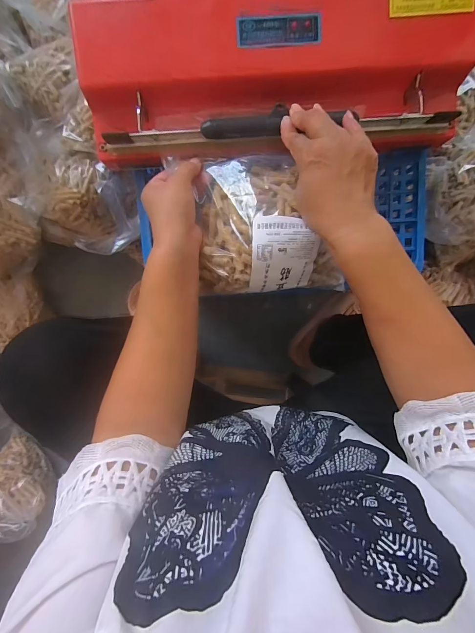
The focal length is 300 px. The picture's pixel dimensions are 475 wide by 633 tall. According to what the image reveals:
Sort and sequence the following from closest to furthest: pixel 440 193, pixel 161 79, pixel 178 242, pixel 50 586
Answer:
pixel 50 586 < pixel 178 242 < pixel 161 79 < pixel 440 193

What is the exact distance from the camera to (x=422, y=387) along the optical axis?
278 mm

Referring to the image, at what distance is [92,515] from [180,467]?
72mm

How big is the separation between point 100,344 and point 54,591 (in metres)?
0.255

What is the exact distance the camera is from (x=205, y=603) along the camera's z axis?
0.564 feet

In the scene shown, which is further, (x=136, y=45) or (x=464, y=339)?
(x=136, y=45)

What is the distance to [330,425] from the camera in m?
0.331

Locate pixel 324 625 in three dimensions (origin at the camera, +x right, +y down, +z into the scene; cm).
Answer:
(4.4, 15.8, 15.4)

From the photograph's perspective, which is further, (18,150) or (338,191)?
(18,150)

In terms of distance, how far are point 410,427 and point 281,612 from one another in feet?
0.641

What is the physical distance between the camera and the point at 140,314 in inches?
12.40

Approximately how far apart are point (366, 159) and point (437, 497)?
281 millimetres

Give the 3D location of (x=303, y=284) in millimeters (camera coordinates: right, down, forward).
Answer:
(81, -40, 371)

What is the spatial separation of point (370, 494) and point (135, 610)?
0.178 metres

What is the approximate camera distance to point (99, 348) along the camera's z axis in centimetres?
39.0

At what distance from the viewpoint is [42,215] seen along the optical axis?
56.6 centimetres

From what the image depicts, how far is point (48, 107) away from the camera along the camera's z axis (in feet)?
1.761

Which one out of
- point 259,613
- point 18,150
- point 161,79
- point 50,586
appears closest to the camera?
point 259,613

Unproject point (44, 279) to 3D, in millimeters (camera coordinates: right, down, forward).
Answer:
(-426, -82, 668)

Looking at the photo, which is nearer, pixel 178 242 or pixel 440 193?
pixel 178 242

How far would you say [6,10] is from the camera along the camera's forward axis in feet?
1.824

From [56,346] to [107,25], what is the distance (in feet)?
1.120

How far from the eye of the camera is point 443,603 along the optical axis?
0.167 meters
